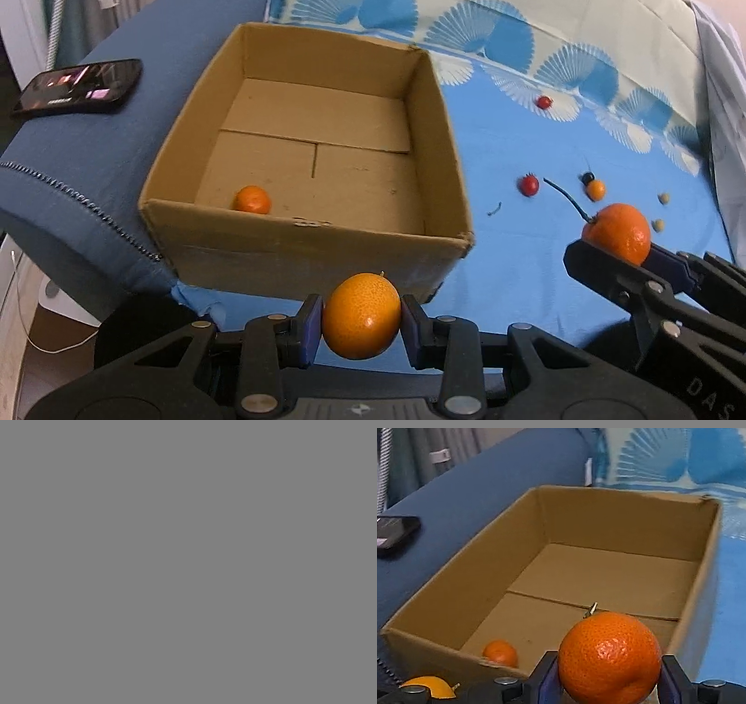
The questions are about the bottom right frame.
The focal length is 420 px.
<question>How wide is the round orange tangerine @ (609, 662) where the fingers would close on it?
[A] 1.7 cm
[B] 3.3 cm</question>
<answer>B</answer>
